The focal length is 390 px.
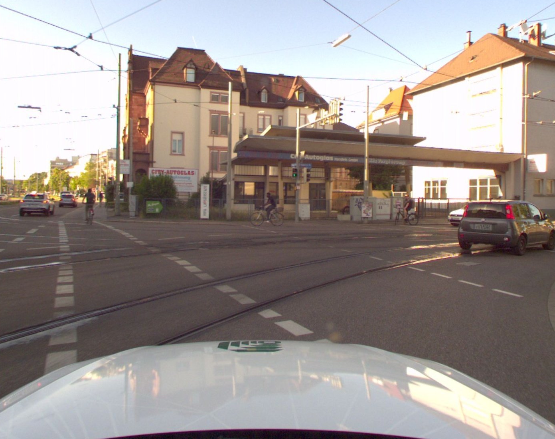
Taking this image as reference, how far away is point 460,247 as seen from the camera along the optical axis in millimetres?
12087

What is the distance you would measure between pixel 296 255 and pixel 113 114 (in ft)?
68.7

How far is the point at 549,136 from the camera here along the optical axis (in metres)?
32.7

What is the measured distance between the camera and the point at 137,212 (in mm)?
26050

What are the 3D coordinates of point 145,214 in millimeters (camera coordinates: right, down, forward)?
(-8388, -302, 23710)

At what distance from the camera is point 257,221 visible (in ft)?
67.1

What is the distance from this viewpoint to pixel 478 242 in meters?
11.2

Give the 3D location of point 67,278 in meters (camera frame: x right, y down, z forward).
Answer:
(-3.66, 1.01, 6.47)

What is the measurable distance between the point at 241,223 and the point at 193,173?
14.4 meters

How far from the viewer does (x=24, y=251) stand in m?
9.54

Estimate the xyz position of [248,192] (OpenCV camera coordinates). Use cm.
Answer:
(-311, -270, 3831)

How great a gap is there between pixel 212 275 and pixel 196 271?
491 mm

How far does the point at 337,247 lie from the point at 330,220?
12.7 metres

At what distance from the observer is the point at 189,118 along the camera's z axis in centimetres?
4050

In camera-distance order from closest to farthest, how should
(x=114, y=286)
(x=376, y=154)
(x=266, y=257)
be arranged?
(x=114, y=286)
(x=266, y=257)
(x=376, y=154)

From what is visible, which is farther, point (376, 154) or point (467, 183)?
point (467, 183)

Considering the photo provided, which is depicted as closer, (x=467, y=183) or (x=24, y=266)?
(x=24, y=266)

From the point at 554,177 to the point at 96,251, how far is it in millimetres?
35954

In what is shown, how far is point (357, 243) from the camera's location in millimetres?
12602

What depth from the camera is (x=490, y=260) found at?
10.1 meters

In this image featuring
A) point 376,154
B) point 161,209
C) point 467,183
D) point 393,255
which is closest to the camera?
point 393,255

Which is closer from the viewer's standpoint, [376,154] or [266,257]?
[266,257]

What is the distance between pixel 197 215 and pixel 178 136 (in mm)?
19971
